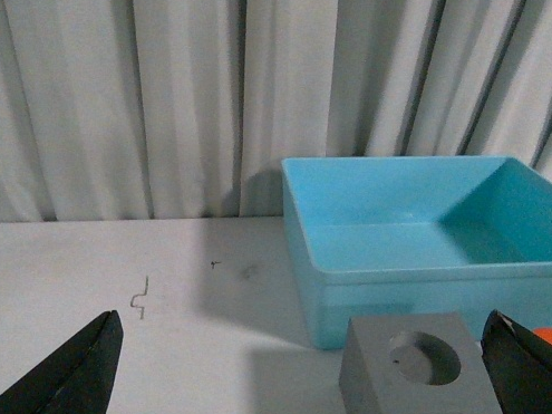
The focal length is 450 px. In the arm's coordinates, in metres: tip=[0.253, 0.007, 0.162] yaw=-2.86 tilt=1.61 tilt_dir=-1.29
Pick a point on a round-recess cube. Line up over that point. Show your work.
Round-recess cube: pixel (420, 407)
Going straight down, the gripper lands: below the image
Offset right in the image ~ 0.105 m
Offset up in the image ~ 0.115 m
Image right, in the arm's axes = (cos(yaw), sin(yaw)) = (cos(-2.86), sin(-2.86)) = (-0.961, -0.278)
Image up, in the arm's axes = (-sin(yaw), cos(yaw)) = (0.278, -0.961)
Move = offset right * image right + offset up * image up = 0.105 * (-0.961, -0.278) + 0.115 * (0.278, -0.961) = (-0.069, -0.140) m
Goal = tip + move = (0.253, 0.007) + (-0.069, -0.140) = (0.184, -0.133) m
Distance to move = sqrt((-0.069)**2 + (-0.140)**2) = 0.156 m
Lined up before moving (within 0.02 m)? 0.156 >= 0.02, so no
